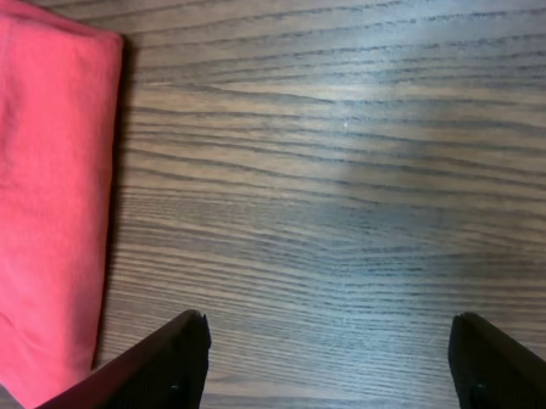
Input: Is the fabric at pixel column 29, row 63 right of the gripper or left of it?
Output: left
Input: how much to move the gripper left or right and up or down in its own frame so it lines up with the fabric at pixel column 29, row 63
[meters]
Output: left 0.132, up 0.049
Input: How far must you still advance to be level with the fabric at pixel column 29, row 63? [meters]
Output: 0.107
